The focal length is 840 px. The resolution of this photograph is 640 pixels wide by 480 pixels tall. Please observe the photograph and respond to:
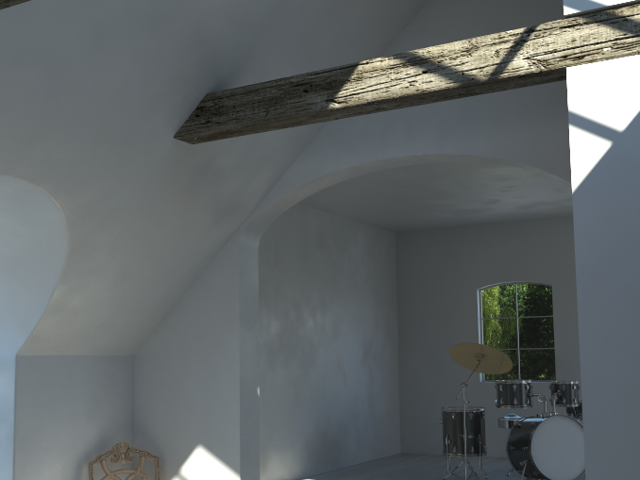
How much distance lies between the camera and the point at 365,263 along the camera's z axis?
34.4ft

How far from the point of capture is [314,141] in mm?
6076

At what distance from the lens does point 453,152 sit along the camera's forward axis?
18.2ft

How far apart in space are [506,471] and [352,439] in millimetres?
1844

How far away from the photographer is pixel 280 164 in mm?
6051

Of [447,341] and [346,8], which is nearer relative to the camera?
[346,8]

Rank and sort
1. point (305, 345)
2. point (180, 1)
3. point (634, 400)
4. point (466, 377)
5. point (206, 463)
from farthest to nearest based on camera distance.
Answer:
point (466, 377) > point (305, 345) > point (206, 463) > point (180, 1) > point (634, 400)

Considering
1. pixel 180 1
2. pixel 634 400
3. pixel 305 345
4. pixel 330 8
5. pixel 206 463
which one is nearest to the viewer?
pixel 634 400

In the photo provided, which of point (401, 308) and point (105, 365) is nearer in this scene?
point (105, 365)

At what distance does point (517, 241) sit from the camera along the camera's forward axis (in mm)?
10522

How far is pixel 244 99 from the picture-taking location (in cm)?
486

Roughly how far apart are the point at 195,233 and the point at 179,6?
198 centimetres

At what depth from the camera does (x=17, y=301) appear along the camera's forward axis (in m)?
5.62

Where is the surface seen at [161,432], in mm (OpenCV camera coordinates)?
(-1227, 1495, 6450)

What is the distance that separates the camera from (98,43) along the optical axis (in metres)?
4.23

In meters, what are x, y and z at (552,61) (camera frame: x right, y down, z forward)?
(1.10, -0.84, 3.99)

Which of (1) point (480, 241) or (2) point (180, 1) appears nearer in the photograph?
(2) point (180, 1)

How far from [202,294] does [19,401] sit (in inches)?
60.1

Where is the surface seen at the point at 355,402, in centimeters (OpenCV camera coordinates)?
(42, 194, 994)

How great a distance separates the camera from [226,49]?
484 centimetres

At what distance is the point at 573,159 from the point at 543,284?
22.2 feet

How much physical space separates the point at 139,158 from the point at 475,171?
3.66 meters

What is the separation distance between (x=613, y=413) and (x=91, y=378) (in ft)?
13.0
